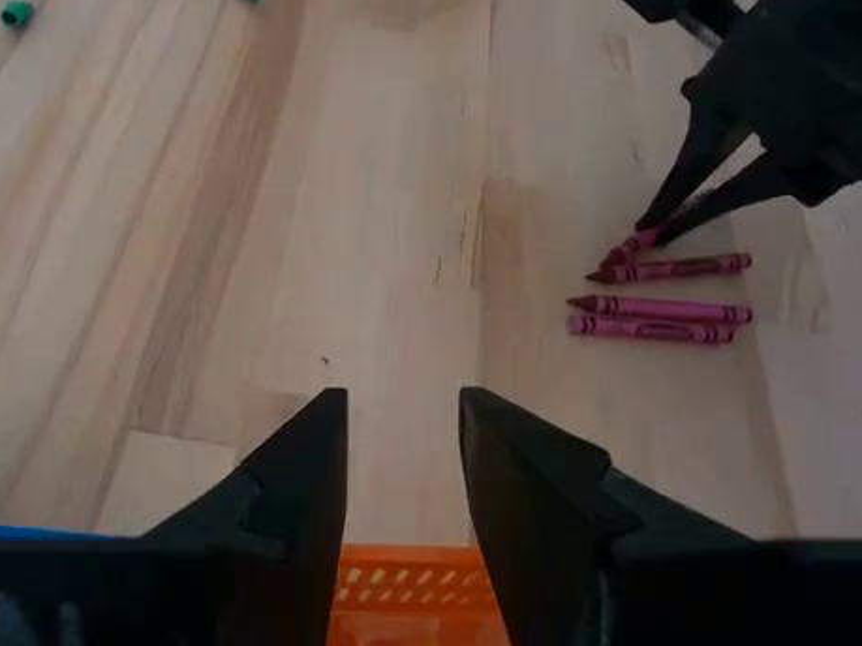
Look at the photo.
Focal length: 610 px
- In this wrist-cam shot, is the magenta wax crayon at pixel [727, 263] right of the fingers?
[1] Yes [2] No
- 1
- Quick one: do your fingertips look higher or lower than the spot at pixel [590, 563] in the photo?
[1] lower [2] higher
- 2
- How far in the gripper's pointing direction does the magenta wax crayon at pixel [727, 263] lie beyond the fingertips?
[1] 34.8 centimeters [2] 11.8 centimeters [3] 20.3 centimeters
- 3
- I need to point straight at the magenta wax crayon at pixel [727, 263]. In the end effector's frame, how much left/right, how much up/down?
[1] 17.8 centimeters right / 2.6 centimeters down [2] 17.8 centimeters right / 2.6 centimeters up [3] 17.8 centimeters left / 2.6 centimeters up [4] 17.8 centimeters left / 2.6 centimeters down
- 1
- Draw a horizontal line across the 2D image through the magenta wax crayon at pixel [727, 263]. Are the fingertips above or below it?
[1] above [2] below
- 2
